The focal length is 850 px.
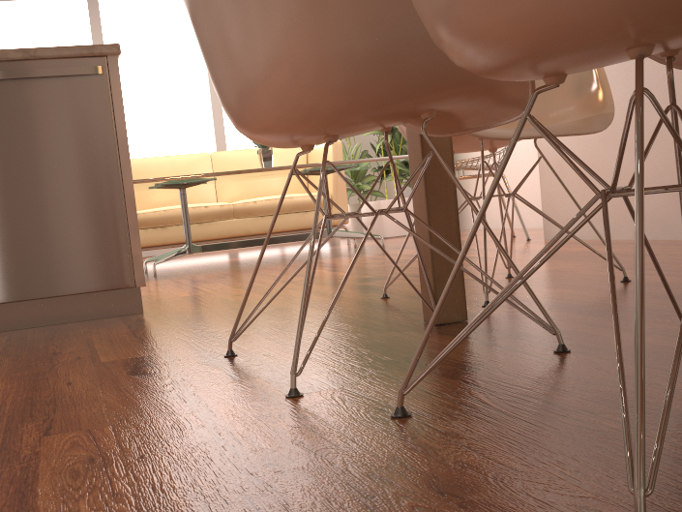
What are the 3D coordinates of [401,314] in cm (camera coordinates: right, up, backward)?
(15, -15, -219)

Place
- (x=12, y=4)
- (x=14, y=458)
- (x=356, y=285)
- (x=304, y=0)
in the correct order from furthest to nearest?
(x=12, y=4) → (x=356, y=285) → (x=304, y=0) → (x=14, y=458)

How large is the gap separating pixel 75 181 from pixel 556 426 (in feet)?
6.98

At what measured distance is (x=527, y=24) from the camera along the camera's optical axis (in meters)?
0.84

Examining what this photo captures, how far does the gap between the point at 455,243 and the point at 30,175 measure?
4.94 feet

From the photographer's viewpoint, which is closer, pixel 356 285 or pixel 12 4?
pixel 356 285

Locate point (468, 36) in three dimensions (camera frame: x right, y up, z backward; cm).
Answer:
(13, 23, -91)

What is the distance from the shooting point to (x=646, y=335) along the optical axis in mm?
1564

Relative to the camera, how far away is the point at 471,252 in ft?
14.0

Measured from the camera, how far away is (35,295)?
2738mm

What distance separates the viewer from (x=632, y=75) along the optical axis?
388 centimetres

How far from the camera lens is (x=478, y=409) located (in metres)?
1.14

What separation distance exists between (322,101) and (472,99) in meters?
0.29

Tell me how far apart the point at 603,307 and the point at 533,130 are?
54cm

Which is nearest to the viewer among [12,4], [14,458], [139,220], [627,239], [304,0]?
[14,458]

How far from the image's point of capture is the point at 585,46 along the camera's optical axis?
85 cm

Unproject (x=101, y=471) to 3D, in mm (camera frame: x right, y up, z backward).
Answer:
(-289, -260, -1004)

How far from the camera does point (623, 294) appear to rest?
214 centimetres

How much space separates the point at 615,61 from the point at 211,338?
1354 millimetres

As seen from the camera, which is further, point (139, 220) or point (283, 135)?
point (139, 220)

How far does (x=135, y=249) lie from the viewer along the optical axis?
112 inches

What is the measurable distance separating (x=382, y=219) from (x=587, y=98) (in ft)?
14.6

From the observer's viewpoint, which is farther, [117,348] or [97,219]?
[97,219]
